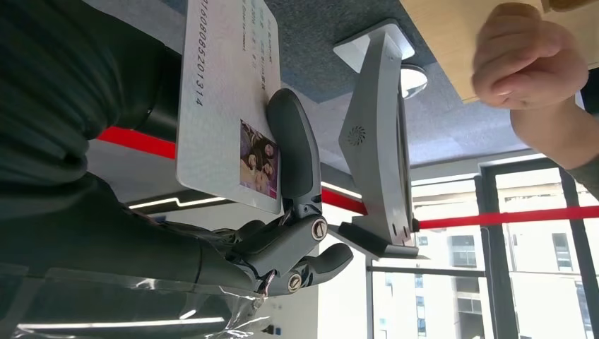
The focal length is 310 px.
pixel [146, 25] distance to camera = 5.2 ft.
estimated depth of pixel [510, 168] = 10.0 ft.
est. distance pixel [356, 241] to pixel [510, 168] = 8.9 ft.
